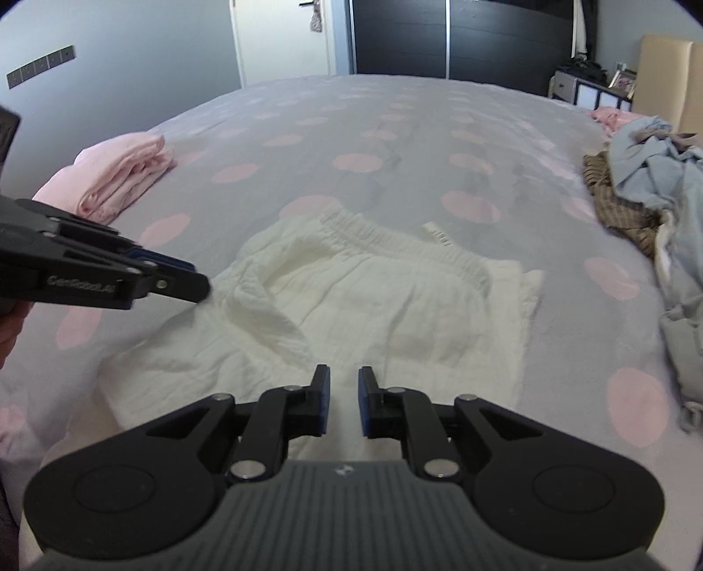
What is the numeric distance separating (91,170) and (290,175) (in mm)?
350

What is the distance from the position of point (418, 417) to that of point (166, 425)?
65 millimetres

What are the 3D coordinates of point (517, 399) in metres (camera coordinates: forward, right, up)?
(0.186, 0.109, -0.069)

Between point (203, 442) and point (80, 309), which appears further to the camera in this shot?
point (80, 309)

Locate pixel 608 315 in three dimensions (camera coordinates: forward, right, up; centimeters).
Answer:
(23.2, 23.7, -1.9)

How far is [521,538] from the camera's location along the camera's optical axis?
0.116 ft

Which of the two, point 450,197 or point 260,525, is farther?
point 450,197

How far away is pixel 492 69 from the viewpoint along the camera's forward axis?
1625 mm

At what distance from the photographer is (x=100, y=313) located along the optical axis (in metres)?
0.263

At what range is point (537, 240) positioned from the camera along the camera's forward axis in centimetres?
31.2

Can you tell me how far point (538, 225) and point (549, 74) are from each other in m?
2.064

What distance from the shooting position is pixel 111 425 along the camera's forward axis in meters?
0.171

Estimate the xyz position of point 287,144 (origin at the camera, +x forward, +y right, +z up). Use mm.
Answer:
(545, -114, 273)

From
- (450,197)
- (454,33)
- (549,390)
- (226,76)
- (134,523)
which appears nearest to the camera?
(134,523)

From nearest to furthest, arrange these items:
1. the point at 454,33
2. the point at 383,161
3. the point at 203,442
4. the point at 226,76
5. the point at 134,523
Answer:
the point at 134,523 → the point at 203,442 → the point at 383,161 → the point at 454,33 → the point at 226,76

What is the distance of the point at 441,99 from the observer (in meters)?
0.811

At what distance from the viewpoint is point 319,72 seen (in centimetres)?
197.6

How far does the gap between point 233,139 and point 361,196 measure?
40.5cm

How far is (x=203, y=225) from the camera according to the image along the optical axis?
36.1cm

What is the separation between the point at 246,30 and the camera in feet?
5.838

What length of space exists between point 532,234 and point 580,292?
0.093 metres

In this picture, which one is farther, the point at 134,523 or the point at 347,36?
the point at 347,36

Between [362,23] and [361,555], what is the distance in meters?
2.515
